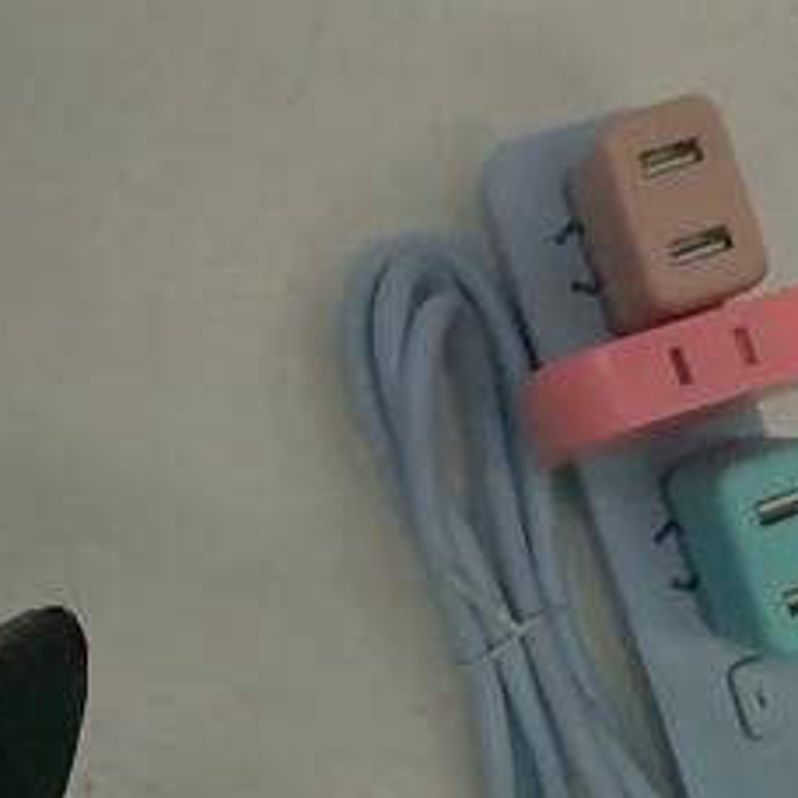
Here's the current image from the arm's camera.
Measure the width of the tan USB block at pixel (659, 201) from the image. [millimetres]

35

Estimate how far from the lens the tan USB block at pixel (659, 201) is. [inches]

10.3

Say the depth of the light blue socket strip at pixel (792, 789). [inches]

12.1

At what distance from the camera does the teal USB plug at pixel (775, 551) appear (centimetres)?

26.3

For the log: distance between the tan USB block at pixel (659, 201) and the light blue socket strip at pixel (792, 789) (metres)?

0.138

